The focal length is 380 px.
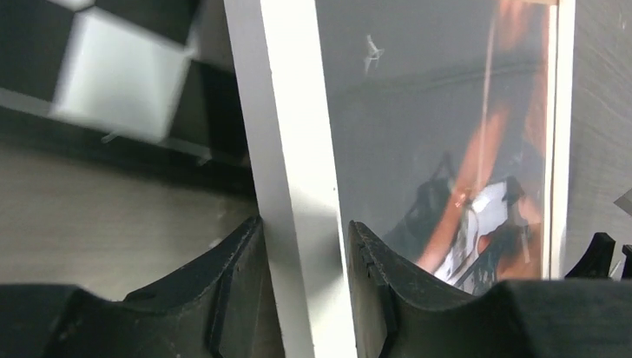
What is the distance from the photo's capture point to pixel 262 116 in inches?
5.06

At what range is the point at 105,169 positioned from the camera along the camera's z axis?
139 millimetres

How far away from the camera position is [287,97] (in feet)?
0.414

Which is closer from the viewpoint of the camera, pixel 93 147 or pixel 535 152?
pixel 93 147

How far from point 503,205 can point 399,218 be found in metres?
0.130

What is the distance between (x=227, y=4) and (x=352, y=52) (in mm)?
67

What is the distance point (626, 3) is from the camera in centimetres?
44.1

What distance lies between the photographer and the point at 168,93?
0.468 feet

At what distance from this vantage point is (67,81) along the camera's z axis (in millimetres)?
123

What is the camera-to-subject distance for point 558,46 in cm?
31.2

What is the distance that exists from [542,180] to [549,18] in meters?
0.132

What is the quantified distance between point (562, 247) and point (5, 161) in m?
0.435

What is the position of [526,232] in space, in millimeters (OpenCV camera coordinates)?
(181, 46, 321)

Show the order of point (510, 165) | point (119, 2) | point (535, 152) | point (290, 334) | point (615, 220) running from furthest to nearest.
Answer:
point (615, 220)
point (535, 152)
point (510, 165)
point (290, 334)
point (119, 2)

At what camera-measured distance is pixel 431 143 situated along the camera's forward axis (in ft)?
0.735

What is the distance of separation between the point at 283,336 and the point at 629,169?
63.3 centimetres

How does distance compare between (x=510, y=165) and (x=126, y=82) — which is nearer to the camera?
(x=126, y=82)

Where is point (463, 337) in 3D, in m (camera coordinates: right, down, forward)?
(0.017, 0.019, 0.044)

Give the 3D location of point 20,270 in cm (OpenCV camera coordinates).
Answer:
(-10.5, 3.3, 13.0)

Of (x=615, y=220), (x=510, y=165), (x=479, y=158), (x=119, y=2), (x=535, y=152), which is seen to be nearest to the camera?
(x=119, y=2)

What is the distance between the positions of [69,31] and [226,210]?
0.089m

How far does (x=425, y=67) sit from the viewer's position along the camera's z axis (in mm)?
211

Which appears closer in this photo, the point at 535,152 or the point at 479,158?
the point at 479,158
